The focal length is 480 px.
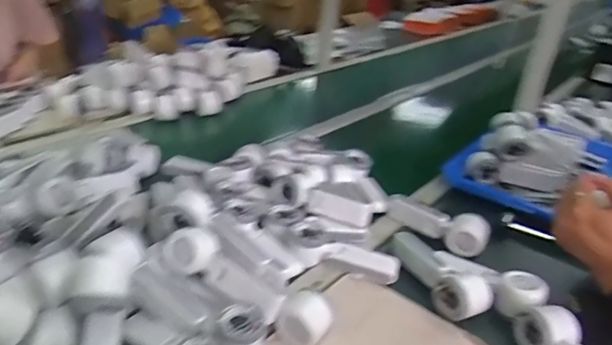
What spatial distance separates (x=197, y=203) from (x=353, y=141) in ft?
4.867

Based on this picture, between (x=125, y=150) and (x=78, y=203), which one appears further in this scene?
(x=125, y=150)

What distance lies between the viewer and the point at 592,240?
25.83 inches

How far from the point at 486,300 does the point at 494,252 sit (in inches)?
9.95

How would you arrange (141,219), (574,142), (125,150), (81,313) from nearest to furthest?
(81,313), (141,219), (125,150), (574,142)

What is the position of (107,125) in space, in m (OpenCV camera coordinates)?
(-0.461, -0.109, 1.100)

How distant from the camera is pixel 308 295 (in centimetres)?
59.3

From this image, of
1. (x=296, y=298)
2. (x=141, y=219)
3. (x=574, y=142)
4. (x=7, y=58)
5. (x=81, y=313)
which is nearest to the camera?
(x=81, y=313)

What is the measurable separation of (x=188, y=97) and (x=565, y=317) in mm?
917

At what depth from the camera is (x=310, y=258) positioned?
725mm

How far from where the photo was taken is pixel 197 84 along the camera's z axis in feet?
4.221

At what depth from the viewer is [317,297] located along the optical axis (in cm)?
59.5

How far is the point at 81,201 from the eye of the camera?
2.354 feet

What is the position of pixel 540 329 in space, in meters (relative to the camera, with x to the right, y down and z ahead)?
(0.296, 0.198, 0.625)

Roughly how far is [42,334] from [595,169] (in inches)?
47.25

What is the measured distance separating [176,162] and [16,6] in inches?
31.84

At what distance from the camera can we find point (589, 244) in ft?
2.162

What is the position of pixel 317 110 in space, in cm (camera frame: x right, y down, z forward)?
(4.6, -25.7, 200.9)

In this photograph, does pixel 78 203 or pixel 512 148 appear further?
pixel 512 148

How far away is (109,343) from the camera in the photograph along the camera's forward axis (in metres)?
0.533

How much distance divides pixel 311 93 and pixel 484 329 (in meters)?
1.389

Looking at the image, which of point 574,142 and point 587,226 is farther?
point 574,142

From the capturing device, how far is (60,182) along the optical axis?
702 millimetres
